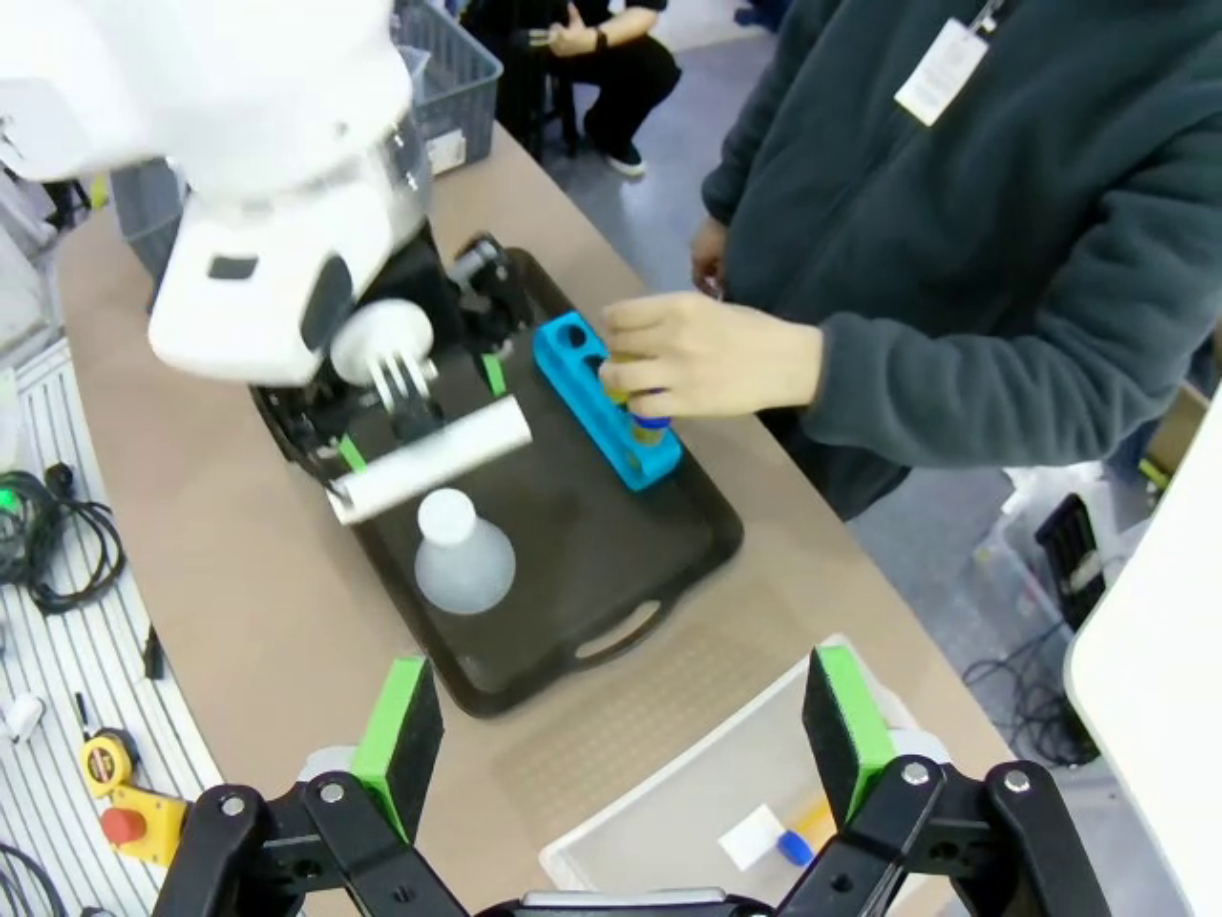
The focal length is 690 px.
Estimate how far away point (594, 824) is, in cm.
50.2
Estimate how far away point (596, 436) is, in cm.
62.9
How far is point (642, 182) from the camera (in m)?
2.03
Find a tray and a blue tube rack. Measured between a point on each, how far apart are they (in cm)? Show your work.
Tray: pixel (613, 554), depth: about 59.8 cm
Blue tube rack: pixel (569, 354), depth: about 60.6 cm
Gap in the image plane: about 18.0 cm
Depth gap = 60.6 - 59.8 = 0.8 cm
Total distance = sqrt(gap in the image plane^2 + depth gap^2) = sqrt(18.0^2 + 0.8^2) = 18.0 cm
